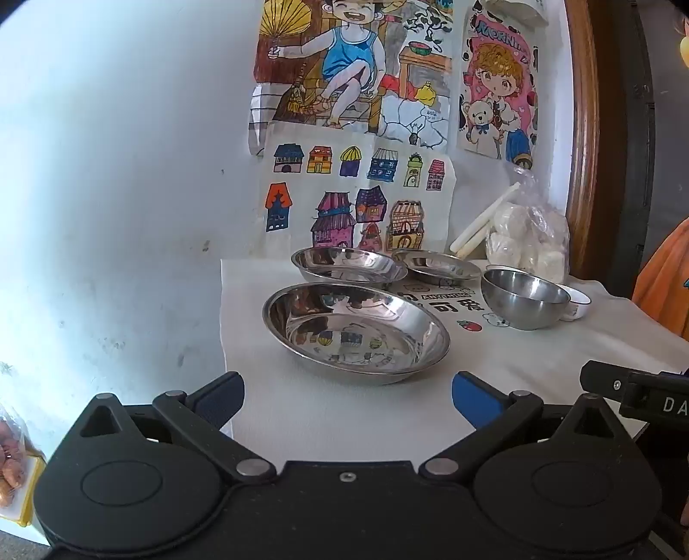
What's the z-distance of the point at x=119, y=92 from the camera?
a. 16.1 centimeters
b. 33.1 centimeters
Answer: b. 33.1 centimeters
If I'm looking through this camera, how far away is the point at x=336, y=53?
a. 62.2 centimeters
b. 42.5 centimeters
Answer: b. 42.5 centimeters
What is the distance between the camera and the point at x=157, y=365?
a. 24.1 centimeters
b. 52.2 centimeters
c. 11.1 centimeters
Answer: b. 52.2 centimeters
